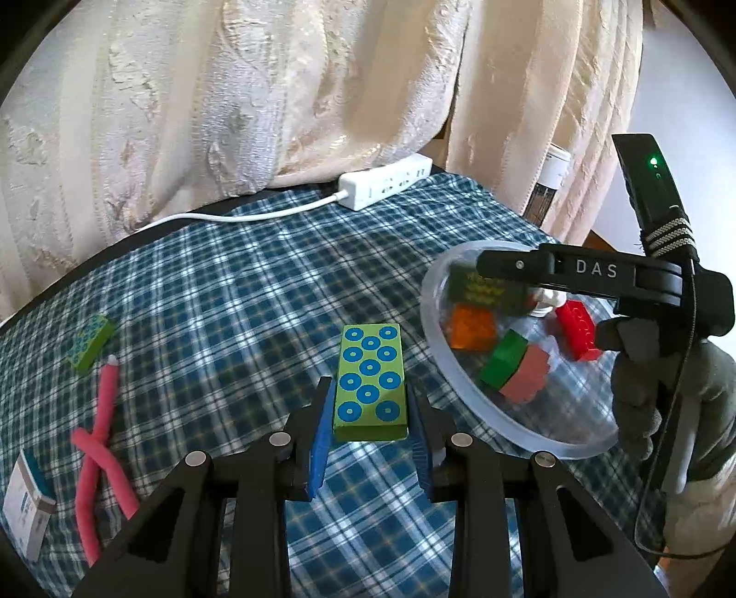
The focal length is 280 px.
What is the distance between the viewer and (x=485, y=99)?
40.6 centimetres

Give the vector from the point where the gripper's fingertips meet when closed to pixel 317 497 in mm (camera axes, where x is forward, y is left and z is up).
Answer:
(5, 29, -73)

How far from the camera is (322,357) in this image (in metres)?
0.203

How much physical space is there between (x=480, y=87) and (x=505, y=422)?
0.579 m

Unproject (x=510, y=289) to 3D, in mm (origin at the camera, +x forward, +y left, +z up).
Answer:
(189, -104, 16)

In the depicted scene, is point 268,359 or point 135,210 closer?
point 268,359

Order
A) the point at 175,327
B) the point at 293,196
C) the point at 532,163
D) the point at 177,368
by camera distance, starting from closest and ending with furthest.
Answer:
the point at 177,368 < the point at 175,327 < the point at 293,196 < the point at 532,163

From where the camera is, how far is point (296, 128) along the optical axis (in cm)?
30.4

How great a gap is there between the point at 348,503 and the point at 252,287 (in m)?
0.195

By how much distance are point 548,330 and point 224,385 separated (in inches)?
11.28

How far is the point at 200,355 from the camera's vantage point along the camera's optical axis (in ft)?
0.626

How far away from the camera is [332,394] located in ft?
0.371

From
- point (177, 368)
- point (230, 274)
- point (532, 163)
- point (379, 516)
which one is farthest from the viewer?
point (532, 163)

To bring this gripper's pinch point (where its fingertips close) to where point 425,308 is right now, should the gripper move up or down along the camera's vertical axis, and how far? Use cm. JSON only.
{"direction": "up", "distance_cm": 3.7}

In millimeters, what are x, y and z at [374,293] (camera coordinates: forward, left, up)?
(250, -5, 16)

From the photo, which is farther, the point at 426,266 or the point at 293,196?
the point at 293,196

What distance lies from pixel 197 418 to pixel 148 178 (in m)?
0.297

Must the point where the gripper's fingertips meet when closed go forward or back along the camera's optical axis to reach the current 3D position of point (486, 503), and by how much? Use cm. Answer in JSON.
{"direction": "back", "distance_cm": 7.8}

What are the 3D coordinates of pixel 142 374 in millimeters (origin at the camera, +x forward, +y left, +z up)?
(171, 183, -51)

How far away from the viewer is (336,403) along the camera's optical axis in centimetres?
11.5

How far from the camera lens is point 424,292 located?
211 millimetres

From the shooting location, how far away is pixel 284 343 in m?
0.207

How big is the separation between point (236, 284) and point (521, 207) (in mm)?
572

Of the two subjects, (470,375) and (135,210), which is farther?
(135,210)

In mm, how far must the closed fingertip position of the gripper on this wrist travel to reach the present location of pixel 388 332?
28

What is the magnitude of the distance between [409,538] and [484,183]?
614mm

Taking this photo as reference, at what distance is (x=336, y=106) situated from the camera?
1.092ft
